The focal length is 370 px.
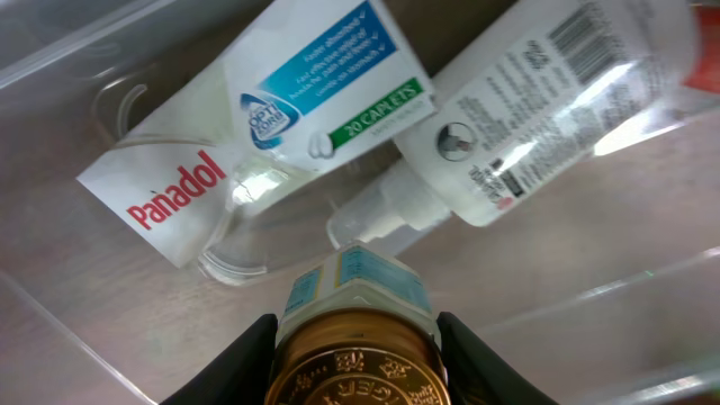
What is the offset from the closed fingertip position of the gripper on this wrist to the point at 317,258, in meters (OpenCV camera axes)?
(-0.021, -0.006, 0.093)

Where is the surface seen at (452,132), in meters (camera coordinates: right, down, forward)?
(0.032, -0.024, 0.125)

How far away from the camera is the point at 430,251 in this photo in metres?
0.192

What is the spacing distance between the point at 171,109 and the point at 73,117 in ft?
0.232

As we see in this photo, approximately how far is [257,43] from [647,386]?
1.097ft

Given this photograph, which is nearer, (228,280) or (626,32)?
(626,32)

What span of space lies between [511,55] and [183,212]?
12.2 centimetres

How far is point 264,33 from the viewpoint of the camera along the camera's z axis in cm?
9.8

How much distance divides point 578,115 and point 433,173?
52 mm

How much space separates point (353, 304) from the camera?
0.260ft

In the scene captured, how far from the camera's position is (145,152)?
0.388 feet

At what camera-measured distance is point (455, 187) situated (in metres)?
0.133

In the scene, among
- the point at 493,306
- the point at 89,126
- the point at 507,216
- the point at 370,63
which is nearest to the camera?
the point at 370,63

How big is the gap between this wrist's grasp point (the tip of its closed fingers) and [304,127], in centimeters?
6.0

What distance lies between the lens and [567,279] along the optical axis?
0.681 feet

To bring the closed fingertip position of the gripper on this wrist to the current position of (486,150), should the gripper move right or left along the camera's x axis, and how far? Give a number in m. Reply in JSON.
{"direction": "right", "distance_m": 0.045}

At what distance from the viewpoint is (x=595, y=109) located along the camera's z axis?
0.401 feet

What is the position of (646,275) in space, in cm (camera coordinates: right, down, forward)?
(16.7, 4.2, 21.1)

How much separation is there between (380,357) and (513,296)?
16.7cm

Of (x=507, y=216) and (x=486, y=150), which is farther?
(x=507, y=216)

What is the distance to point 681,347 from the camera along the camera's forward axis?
0.243 m

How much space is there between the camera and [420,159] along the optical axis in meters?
0.130

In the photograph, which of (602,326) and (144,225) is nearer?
(144,225)

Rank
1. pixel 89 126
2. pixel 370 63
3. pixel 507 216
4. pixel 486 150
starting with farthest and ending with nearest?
pixel 507 216
pixel 89 126
pixel 486 150
pixel 370 63

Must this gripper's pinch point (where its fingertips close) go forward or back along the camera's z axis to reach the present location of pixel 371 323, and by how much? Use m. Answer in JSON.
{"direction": "back", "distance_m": 0.020}

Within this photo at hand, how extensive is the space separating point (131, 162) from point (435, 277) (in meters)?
0.152

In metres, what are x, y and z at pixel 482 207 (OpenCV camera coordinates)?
(0.046, 0.002, 0.140)
